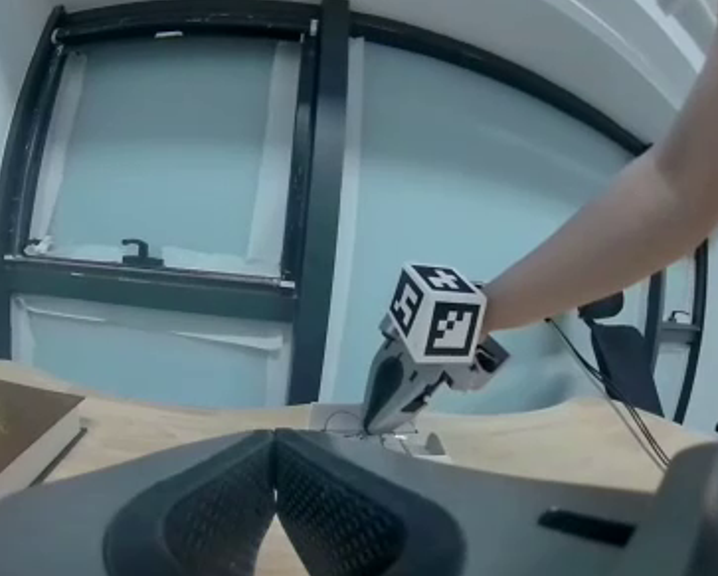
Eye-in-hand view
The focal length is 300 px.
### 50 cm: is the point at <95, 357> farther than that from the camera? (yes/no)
yes

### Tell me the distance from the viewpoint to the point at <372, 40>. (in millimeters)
839 mm

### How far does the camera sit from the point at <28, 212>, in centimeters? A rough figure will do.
50 cm

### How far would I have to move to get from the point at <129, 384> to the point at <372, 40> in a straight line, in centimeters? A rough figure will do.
132 cm

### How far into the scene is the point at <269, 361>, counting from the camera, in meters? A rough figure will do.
0.76 m

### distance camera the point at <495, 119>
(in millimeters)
994 mm

